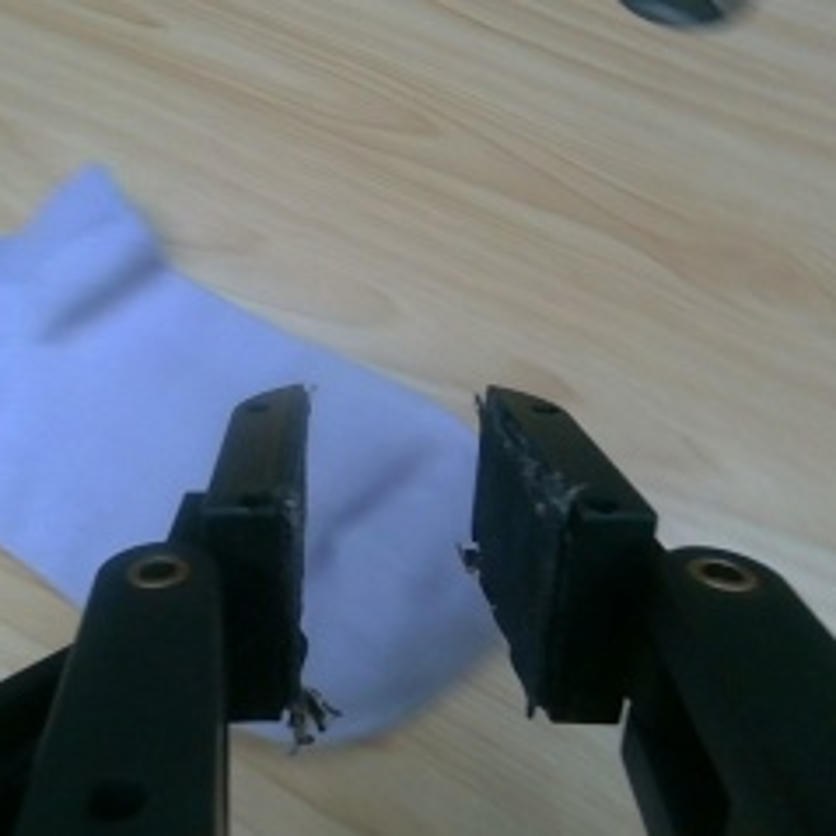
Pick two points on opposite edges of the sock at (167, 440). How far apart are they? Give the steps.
Real size ≈ 8.3 cm
Edges: (78, 603), (241, 309)
Size in the image = √((241 - 78)² + (603 - 309)²) = 336 px
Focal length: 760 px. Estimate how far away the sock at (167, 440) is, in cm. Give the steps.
Depth = focal length × real size / size in the image = 760 × 8.3 / 336 = 18.8 cm
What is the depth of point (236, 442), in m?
0.09
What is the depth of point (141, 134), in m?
0.23
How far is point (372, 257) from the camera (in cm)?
20.8
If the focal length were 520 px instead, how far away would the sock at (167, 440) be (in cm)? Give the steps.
Depth = focal length × real size / size in the image = 520 × 8.3 / 336 = 12.8 cm
